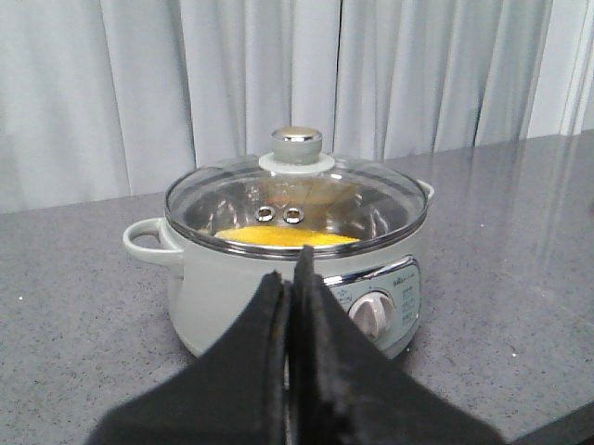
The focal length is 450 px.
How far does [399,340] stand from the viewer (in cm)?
37.1

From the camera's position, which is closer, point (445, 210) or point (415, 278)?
point (415, 278)

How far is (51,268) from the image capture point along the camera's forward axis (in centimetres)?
57.8

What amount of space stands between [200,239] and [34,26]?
0.524 meters

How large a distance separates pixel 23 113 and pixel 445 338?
26.48 inches

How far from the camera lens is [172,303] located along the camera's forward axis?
0.403m

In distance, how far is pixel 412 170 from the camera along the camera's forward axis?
3.136 ft

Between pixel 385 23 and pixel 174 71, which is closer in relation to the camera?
pixel 174 71

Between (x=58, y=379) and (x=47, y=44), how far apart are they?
504 millimetres

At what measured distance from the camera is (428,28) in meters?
0.930

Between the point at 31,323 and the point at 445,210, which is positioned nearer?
the point at 31,323

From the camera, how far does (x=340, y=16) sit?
2.765 ft

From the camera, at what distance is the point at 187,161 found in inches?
32.39

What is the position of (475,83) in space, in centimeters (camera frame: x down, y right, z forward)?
(-26.5, 39.8, 102.5)

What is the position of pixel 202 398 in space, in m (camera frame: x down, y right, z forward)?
(0.027, -0.013, 0.062)

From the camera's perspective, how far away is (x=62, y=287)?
1.760ft

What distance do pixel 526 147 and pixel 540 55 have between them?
219mm

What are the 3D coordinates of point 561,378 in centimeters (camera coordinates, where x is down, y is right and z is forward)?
(15.3, 22.9, 39.7)

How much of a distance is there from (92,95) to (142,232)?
1.385 feet

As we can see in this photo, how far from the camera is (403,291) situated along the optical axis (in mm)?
353

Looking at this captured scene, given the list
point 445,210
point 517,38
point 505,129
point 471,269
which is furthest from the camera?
point 505,129

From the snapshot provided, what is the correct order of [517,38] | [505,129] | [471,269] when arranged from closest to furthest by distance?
[471,269] < [517,38] < [505,129]

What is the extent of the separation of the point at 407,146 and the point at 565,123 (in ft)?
1.672
